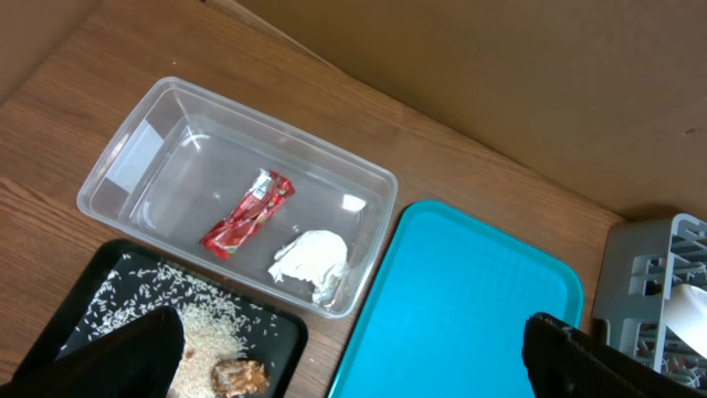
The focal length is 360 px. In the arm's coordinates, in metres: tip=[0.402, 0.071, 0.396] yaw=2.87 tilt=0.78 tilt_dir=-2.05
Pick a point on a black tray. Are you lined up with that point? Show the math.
Black tray: at (276, 336)
Spot straight below the gripper: (290, 315)
Offset right in the image ≈ -0.015 m
Offset up in the image ≈ -0.027 m
Image right, in the arm's axes = (cos(yaw), sin(yaw)) = (cos(2.87), sin(2.87)) = (-0.963, 0.268)
Image up, in the arm's axes = (-sin(yaw), cos(yaw)) = (-0.268, -0.963)
Move = offset right × image right + offset up × image up = -0.015 × (-0.963, 0.268) + (-0.027) × (-0.268, -0.963) = (0.022, 0.022) m
Goal = tip + move = (0.402, 0.071) + (0.022, 0.022) = (0.424, 0.093) m
Length of the move = √(0.022² + 0.022²) = 0.031 m
Lined up (within 0.02 m)? 0.031 ≥ 0.02, so no
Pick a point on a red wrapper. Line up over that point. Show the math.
Red wrapper: at (271, 189)
Spot straight below the gripper: (290, 315)
Offset right in the image ≈ -0.036 m
Offset up in the image ≈ 0.159 m
Image right, in the arm's axes = (cos(yaw), sin(yaw)) = (cos(2.87), sin(2.87)) = (-0.963, 0.268)
Image up, in the arm's axes = (-sin(yaw), cos(yaw)) = (-0.268, -0.963)
Move = offset right × image right + offset up × image up = -0.036 × (-0.963, 0.268) + 0.159 × (-0.268, -0.963) = (-0.008, -0.163) m
Goal = tip + move = (0.402, 0.071) + (-0.008, -0.163) = (0.394, -0.092) m
Length of the move = √((-0.008)² + (-0.163)²) = 0.163 m
Lined up already (within 0.02 m)? 0.163 ≥ 0.02, so no
